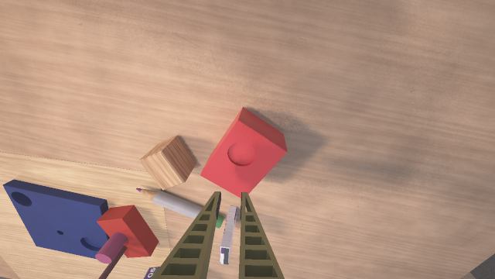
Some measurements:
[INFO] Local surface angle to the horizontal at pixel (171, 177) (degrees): 0 degrees
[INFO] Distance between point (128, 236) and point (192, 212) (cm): 12 centimetres
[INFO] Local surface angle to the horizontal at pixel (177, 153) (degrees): 90 degrees
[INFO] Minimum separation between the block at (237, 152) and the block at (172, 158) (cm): 2 centimetres
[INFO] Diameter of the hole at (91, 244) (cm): 4 centimetres
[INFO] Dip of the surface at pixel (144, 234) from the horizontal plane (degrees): 90 degrees
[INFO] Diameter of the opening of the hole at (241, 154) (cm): 3 centimetres
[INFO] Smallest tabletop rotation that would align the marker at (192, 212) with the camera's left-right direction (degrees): 25 degrees
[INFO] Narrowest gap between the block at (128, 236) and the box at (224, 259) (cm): 14 centimetres
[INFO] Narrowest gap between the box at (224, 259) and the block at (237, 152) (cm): 6 centimetres
